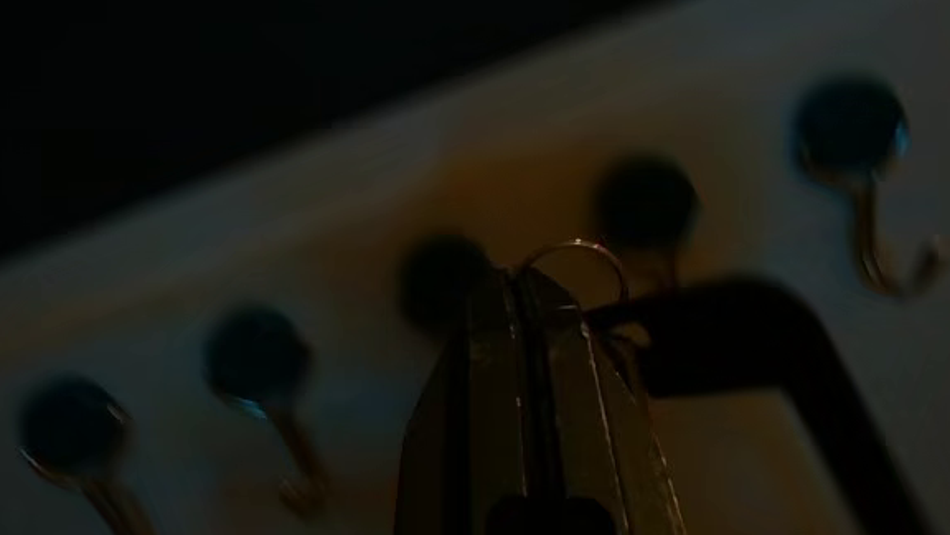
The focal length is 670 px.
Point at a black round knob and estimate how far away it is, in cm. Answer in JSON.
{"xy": [850, 118], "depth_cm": 12.7}
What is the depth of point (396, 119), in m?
0.134
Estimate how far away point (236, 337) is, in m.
0.135
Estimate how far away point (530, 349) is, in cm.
8.5
